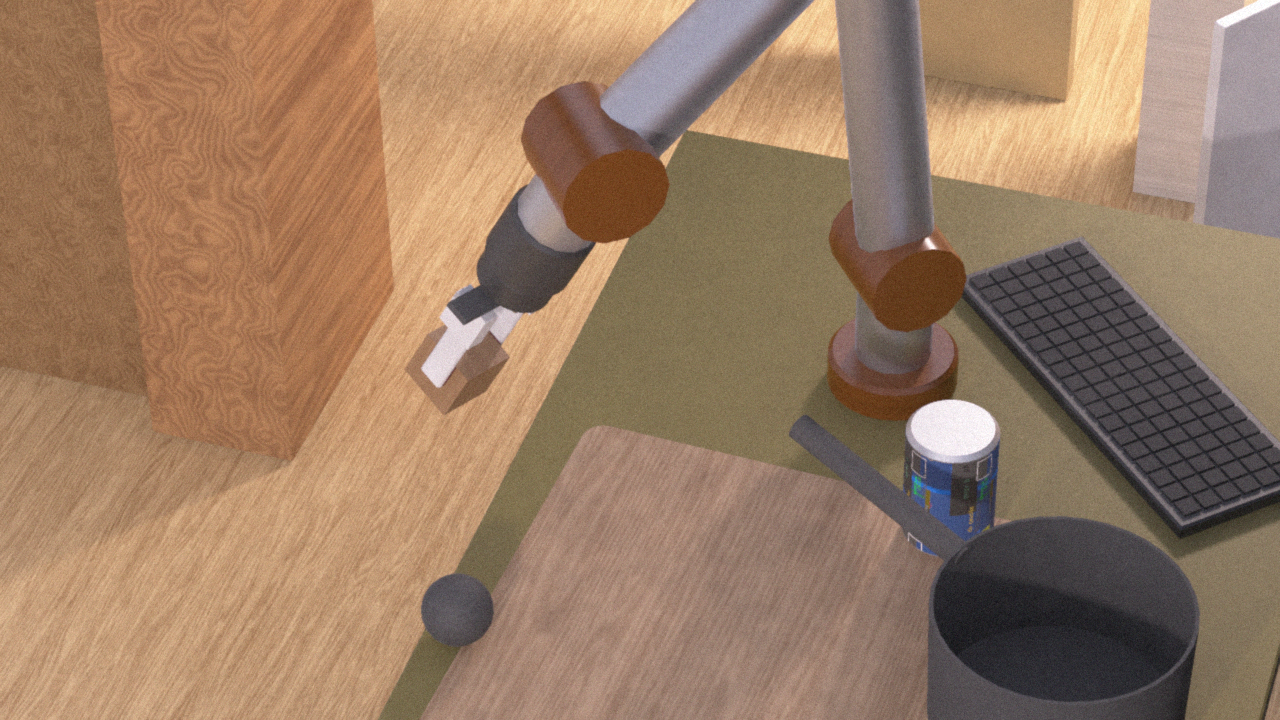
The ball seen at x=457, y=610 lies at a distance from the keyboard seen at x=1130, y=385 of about 2.0 ft.
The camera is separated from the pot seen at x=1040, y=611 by 9.3 ft.
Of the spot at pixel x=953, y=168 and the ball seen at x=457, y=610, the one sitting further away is the spot at pixel x=953, y=168.
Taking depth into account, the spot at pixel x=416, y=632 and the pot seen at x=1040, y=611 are 3.8 ft apart.
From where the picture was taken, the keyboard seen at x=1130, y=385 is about 10.0 ft away.
